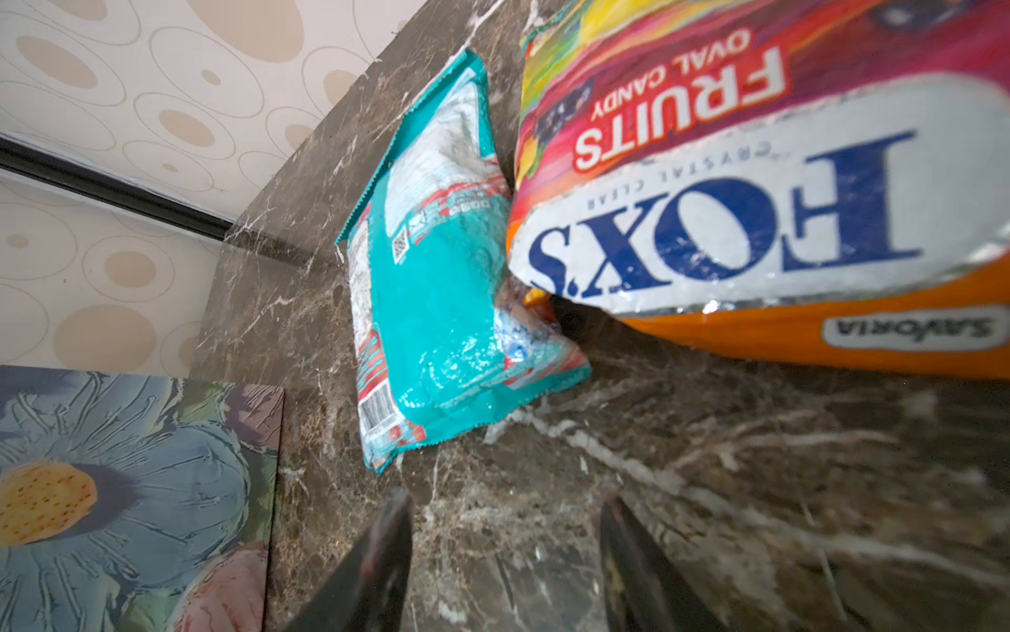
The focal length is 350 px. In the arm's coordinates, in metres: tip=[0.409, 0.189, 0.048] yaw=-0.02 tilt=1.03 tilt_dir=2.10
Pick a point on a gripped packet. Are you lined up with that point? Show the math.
Gripped packet: pixel (763, 187)
Spot straight below the gripper: (569, 501)
Error right in the picture ≈ 0.071 m
Error up in the picture ≈ 0.058 m
Picture right, in the arm's axes = (cos(yaw), sin(yaw)) = (cos(-0.02), sin(-0.02)) = (1.000, -0.020)
Picture up, in the arm's axes = (-sin(yaw), cos(yaw)) = (0.020, 1.000)
Move = error right · picture right + error up · picture up = 0.071 · (1.000, -0.020) + 0.058 · (0.020, 1.000) = (0.072, 0.057) m
Goal = tip + move = (0.409, 0.189) + (0.072, 0.057) = (0.481, 0.246) m
Length of the move = √(0.072² + 0.057²) = 0.092 m
Lined up (within 0.02 m)? 0.092 ≥ 0.02, so no
